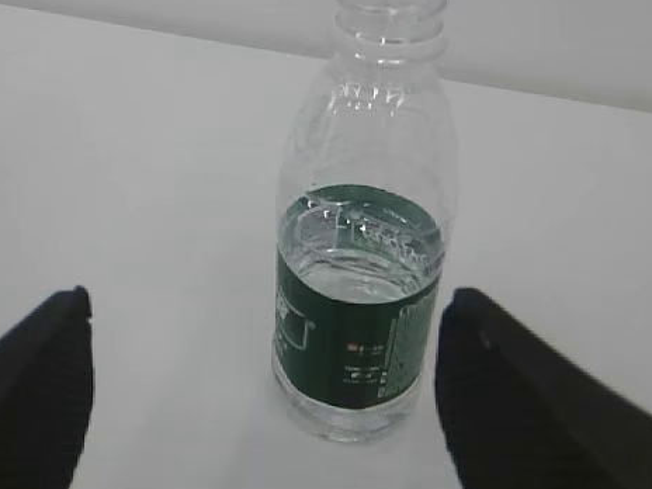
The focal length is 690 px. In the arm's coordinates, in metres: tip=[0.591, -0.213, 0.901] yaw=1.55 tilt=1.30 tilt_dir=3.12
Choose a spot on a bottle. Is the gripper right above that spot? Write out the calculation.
Bottle: at (370, 278)
Where the gripper would land: below the image
Gap right in the image ≈ 0.037 m
Gap up in the image ≈ 0.066 m
Image right, in the arm's axes = (cos(yaw), sin(yaw)) = (cos(1.55), sin(1.55)) = (0.021, 1.000)
Image up, in the arm's axes = (-sin(yaw), cos(yaw)) = (-1.000, 0.021)
Move = gap right × image right + gap up × image up = 0.037 × (0.021, 1.000) + 0.066 × (-1.000, 0.021) = (-0.065, 0.038) m
Target = tip + move = (0.591, -0.213) + (-0.065, 0.038) = (0.526, -0.175) m
Length of the move = √((-0.065)² + 0.038²) = 0.075 m
Lined up (within 0.02 m)? 0.075 ≥ 0.02, so no
